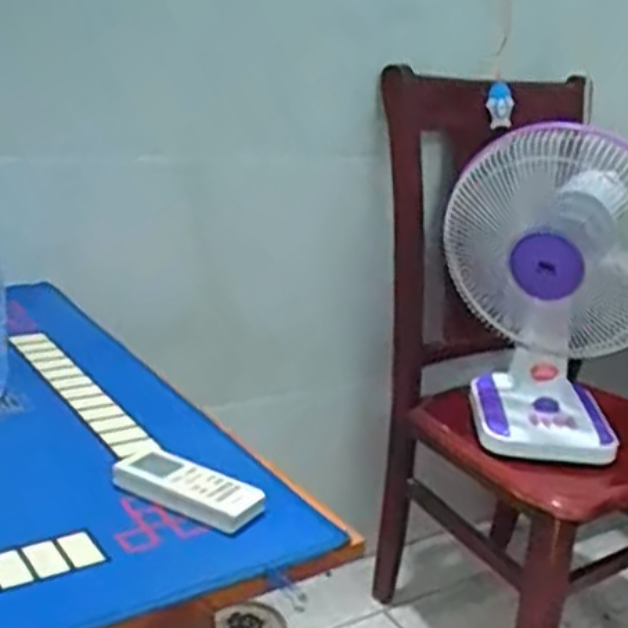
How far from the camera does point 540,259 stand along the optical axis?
3.600 feet

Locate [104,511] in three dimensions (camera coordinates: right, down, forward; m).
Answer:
(-0.161, 0.152, 0.675)

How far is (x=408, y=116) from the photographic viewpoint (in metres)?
1.281

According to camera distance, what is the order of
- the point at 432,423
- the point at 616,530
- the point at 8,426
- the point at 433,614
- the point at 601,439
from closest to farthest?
the point at 8,426 → the point at 601,439 → the point at 432,423 → the point at 433,614 → the point at 616,530

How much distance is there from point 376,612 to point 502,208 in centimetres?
79.5

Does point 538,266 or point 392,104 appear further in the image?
point 392,104

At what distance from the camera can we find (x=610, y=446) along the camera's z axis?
1248 mm

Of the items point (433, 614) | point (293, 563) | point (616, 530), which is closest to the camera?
point (293, 563)

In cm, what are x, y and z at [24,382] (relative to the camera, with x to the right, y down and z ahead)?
(-27.7, 6.6, 84.9)

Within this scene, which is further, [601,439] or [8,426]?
[601,439]

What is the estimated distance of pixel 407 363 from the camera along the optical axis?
53.40 inches

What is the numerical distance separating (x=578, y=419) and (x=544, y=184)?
1.112 ft

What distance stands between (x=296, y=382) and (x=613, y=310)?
2.475 ft

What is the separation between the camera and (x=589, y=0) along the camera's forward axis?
59.71 inches

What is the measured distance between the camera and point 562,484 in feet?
4.131

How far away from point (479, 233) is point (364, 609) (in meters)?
0.758

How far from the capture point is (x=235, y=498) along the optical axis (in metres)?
0.680

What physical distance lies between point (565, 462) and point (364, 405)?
63.8 centimetres

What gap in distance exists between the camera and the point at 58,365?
945 millimetres

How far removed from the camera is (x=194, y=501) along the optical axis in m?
0.678

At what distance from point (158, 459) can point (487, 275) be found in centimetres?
72.7

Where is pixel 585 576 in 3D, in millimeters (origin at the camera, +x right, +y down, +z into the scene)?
(402, 387, 1273)

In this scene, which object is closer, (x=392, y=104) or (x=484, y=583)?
(x=392, y=104)
